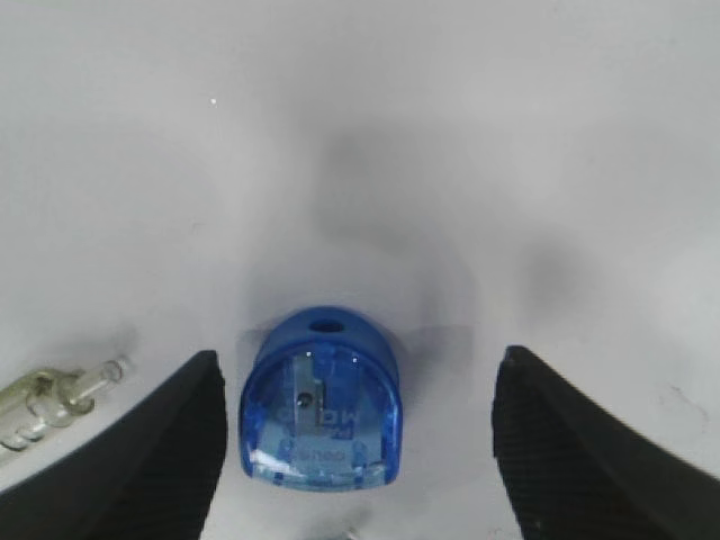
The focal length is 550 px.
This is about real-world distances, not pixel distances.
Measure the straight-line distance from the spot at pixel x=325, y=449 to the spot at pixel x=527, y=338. 55 mm.
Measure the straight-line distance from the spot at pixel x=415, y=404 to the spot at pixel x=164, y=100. 93 mm.
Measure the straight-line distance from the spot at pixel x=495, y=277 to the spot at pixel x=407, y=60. 53 mm.
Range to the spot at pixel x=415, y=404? 140 mm.
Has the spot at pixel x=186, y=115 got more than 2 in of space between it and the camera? Yes.
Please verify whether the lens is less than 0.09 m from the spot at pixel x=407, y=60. No.
